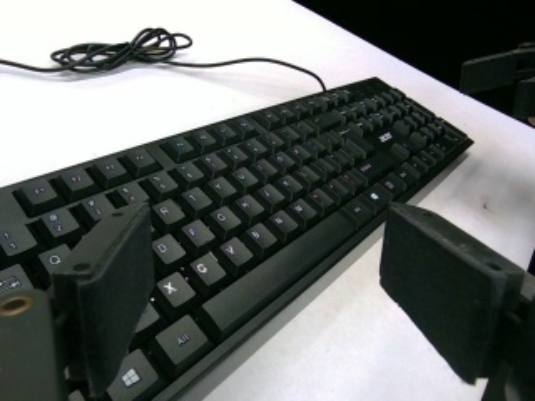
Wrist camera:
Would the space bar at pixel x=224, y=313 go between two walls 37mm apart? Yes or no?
Yes.
